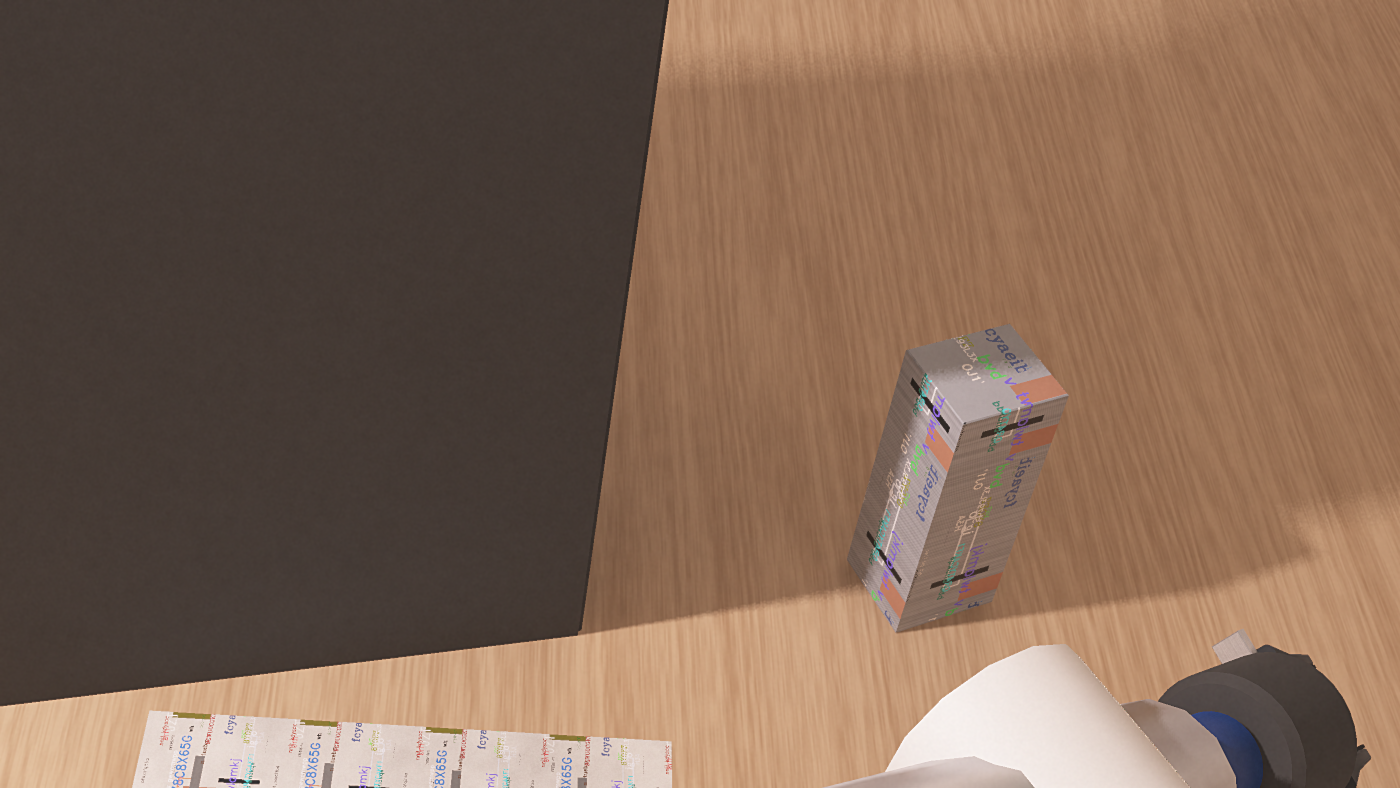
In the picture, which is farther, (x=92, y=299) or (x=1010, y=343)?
(x=1010, y=343)

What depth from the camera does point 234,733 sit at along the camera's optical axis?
1077 mm

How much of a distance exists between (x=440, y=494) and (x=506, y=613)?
0.12 m

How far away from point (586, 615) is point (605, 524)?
0.08 m

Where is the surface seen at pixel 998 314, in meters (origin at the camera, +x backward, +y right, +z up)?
(-1.422, 0.222, 0.059)

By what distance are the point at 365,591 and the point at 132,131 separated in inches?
13.59

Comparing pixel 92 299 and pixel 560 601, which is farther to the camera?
pixel 560 601

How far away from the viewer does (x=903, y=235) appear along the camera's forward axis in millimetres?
1473

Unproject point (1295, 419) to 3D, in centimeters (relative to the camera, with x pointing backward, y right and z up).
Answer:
(-138.2, 43.0, -1.8)

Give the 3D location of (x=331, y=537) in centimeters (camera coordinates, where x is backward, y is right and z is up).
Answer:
(-103.9, -20.0, -7.8)

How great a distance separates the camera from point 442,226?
903 mm

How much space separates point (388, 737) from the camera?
108.8cm

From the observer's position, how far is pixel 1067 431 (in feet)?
4.40

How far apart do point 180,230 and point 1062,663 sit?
1.436ft

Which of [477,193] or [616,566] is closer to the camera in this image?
[477,193]

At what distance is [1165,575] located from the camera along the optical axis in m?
1.26

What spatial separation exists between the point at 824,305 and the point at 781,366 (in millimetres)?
77

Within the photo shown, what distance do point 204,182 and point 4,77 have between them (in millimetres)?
98

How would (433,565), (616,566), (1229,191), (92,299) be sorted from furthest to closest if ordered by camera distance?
(1229,191), (616,566), (433,565), (92,299)

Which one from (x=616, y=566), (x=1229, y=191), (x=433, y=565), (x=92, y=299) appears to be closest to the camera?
(x=92, y=299)

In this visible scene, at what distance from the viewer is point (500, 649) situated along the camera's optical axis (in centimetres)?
114.3

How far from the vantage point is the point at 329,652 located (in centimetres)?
110.9

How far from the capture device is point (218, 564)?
3.384 feet
